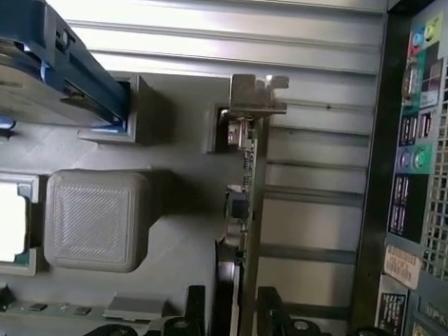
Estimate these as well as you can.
Query: Tell me: the gpu @ <240, 217> or the spot at <156, 4>, which is nearer the camera? Answer in a sentence.
Result: Measured from the camera, the closer of the gpu @ <240, 217> and the spot at <156, 4> is the gpu @ <240, 217>.
Query: Determine whether the spot at <203, 18> or the grey block @ <94, 217> is closer to the camera. Answer in a sentence.
Result: In the depth comparison of the spot at <203, 18> and the grey block @ <94, 217>, the closer one is the grey block @ <94, 217>.
Query: In this picture, how far from the camera is the spot at <92, 280>? Measure in cm. Use a full sentence.
Result: The camera's distance to the spot at <92, 280> comes out to 24.0 centimetres.
Query: How far is it from the gpu @ <240, 217> over to the spot at <432, 206>? Measure in cm. Answer in a sentence.
Result: The direct distance between the gpu @ <240, 217> and the spot at <432, 206> works out to 10.1 centimetres.
Query: depth from camera for the spot at <295, 202>
Measure in cm. Answer in a sentence.
Result: Measured from the camera, the spot at <295, 202> is 25.5 centimetres away.
